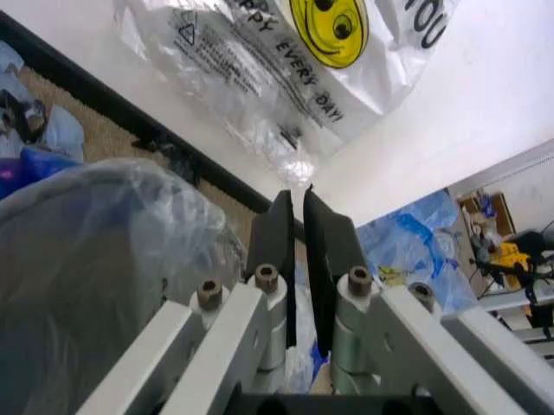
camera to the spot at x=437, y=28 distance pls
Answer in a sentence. That's 33.0 cm.
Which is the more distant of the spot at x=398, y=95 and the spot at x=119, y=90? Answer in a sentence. The spot at x=119, y=90, it's more distant.
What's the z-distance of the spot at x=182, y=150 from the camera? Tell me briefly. 54.7 cm or so.
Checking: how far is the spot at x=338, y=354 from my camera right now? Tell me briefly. 9.3 cm, roughly.
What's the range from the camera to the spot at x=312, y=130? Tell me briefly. Estimated at 41.8 cm.
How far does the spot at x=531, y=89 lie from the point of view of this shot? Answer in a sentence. The depth is 45.7 cm.
